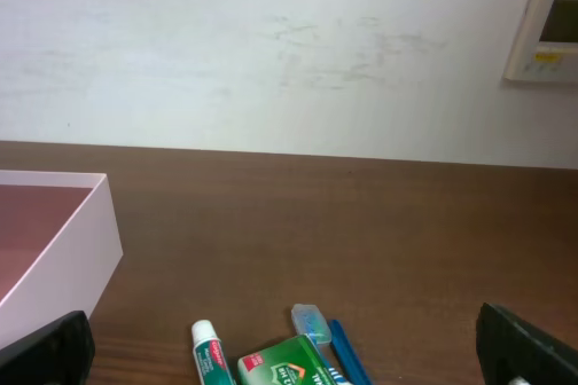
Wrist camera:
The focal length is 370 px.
[request] Tell me how much farther the gripper must advance to line up with the green packet at (282, 371).
[reply] Approximately 0.100 metres.
[request] Approach-axis distance from fingertips to the toothpaste tube at (217, 379), please.
[reply] Approximately 0.100 metres.
[request] Need the left-right offset of the green packet at (282, 371) wrt the fingertips.
[reply] 0.007 metres right.
[request] How far sideways must you move the gripper to be aligned with the toothpaste tube at (217, 379)?
[reply] 0.036 metres left.
